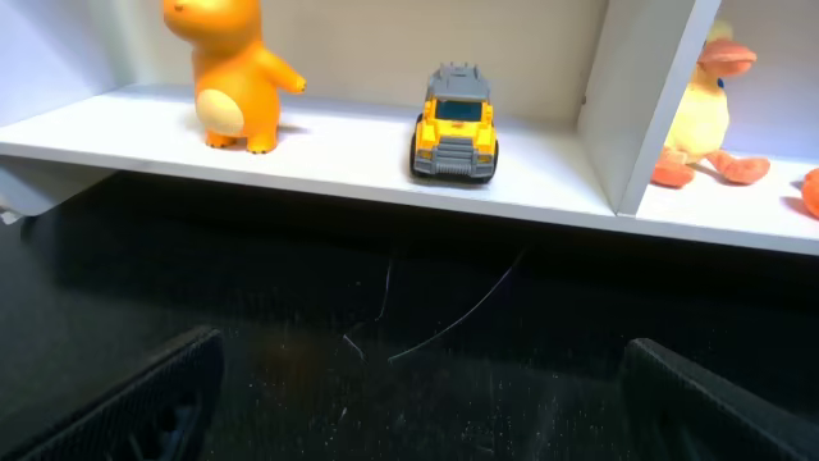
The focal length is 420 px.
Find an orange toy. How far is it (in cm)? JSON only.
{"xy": [239, 72], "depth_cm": 30.8}
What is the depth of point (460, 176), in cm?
31.0
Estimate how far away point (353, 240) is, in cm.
40.5
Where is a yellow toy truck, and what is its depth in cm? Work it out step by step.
Pixel: (453, 149)
Endpoints: (419, 118), (492, 125)
Span in pixels = √((492 - 419)² + (125 - 118)²) = 73 px
Actual span ≈ 5.2 cm
Distance = focal length · actual span / span in pixels = 420 · 5.2 / 73 = 29.9 cm
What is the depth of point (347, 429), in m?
0.242
